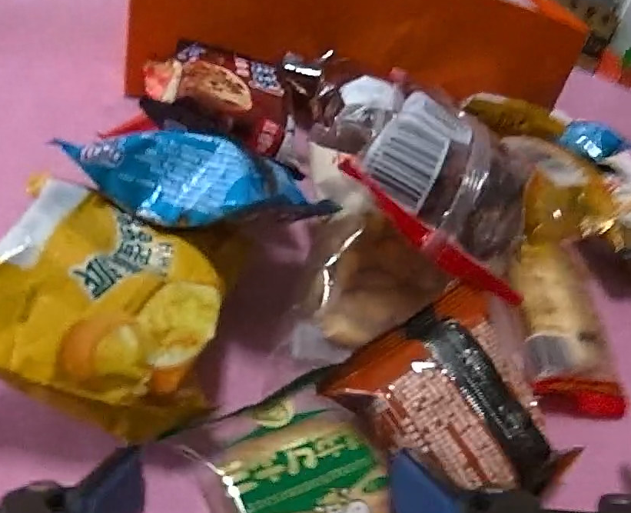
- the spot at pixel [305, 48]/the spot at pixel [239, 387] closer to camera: the spot at pixel [239, 387]
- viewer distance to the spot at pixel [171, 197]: 175 millimetres
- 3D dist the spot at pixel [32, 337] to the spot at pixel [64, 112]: 193 millimetres
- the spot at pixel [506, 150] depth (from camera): 214 millimetres
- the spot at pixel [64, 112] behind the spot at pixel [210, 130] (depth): 74 millimetres
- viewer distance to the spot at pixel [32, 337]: 137 millimetres
